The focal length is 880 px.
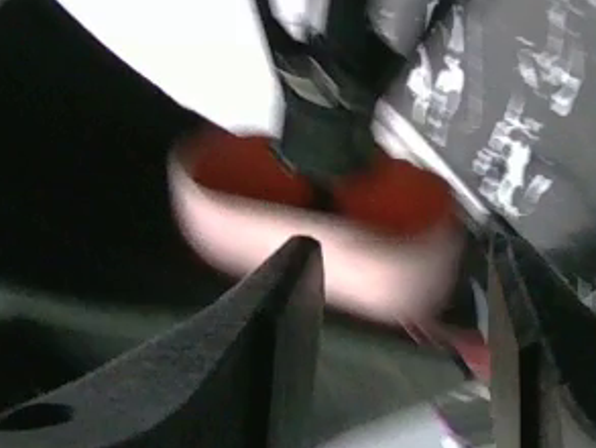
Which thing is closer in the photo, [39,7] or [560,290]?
[560,290]

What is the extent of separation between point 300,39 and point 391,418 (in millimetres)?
78

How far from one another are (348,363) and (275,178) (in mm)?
38

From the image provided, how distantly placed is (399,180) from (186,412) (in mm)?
96

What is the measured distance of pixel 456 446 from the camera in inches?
20.86

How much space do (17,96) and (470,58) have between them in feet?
1.112

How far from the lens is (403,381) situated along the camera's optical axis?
0.174 meters

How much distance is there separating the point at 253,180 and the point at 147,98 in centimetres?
3.9

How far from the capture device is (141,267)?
0.558 feet

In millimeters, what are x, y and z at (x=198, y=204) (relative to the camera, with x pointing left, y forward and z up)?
(18, 175, 4)

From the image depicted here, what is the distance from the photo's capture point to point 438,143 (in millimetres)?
529

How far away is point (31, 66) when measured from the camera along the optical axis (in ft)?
0.626

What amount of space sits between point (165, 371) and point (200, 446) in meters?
0.010

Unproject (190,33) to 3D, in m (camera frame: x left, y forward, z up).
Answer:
(0.079, 0.678, 0.144)

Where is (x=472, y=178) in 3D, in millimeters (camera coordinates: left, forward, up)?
(-99, 486, 26)

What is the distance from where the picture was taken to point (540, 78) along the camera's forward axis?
1.341 feet

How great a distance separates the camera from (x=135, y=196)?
0.595ft

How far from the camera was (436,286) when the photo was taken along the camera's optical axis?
0.167m

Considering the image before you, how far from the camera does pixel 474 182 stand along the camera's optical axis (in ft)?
1.584
